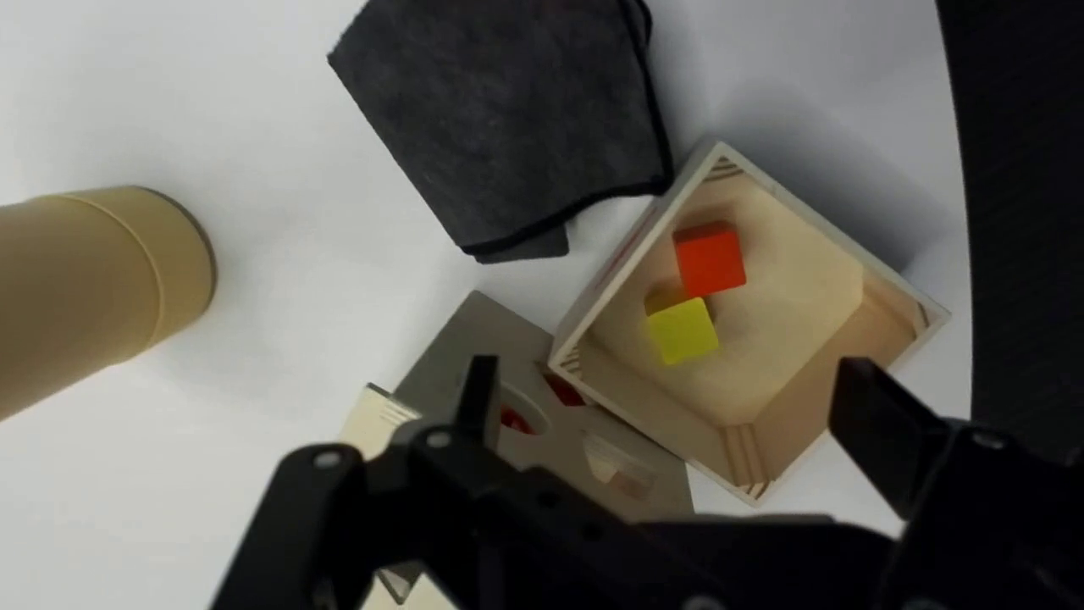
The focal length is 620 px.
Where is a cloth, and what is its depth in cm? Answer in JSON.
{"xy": [498, 85], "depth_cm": 28.8}
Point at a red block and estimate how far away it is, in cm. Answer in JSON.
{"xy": [705, 244], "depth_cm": 30.2}
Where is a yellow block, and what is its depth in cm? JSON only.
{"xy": [679, 324], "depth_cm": 32.6}
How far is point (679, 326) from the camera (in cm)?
32.7
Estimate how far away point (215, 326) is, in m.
0.39
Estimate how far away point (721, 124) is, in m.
0.32
